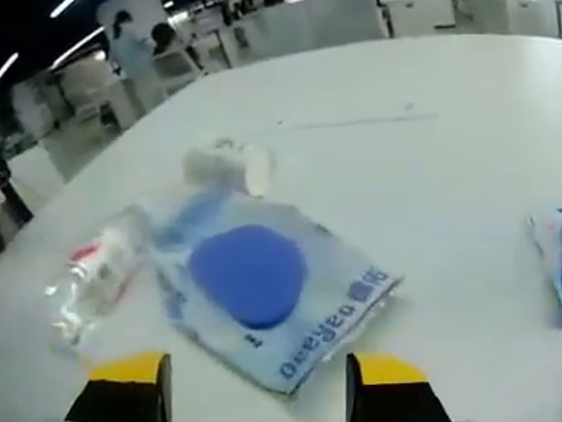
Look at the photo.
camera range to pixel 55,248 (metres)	0.384
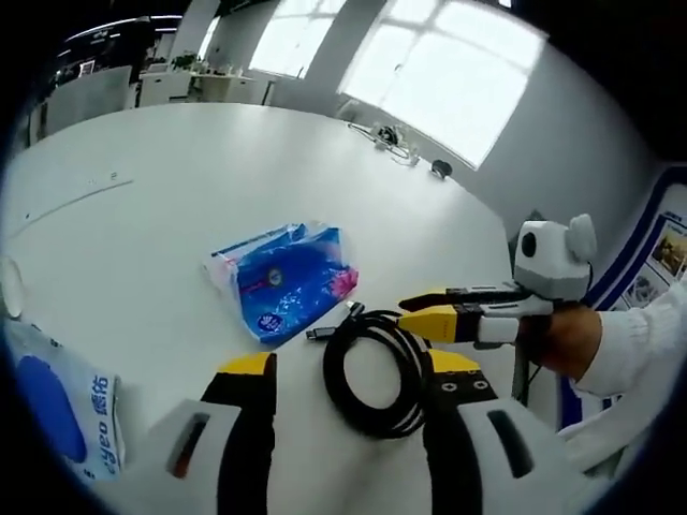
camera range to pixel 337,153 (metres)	0.597
